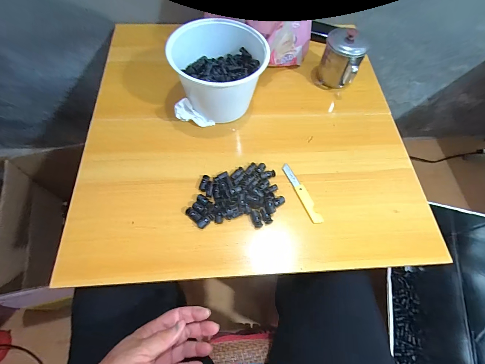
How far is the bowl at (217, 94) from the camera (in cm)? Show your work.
Edges: (210, 18), (210, 125)
Real size across the view ≈ 20.1 cm
Apparent size = 125 − 18 = 107 px
Focal length ≈ 260 px
Depth = focal length × real size / apparent size = 260 × 20.1 / 107 = 48.8 cm
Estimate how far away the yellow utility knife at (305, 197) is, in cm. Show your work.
Edges: (284, 163), (319, 223)
Real size across the view ≈ 11.8 cm
Apparent size = √((319 − 284)² + (223 − 163)²) = 69 px
Depth = focal length × real size / apparent size = 260 × 11.8 / 69 = 44.5 cm
